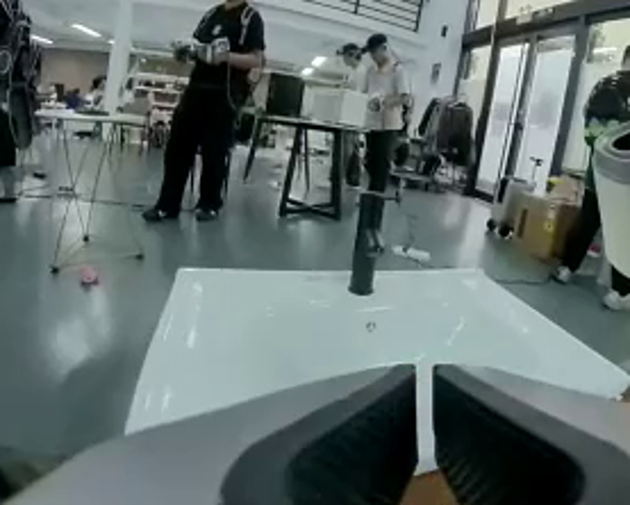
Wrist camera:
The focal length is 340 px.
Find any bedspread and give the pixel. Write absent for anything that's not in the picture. absent
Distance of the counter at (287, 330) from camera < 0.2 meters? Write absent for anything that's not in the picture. No.
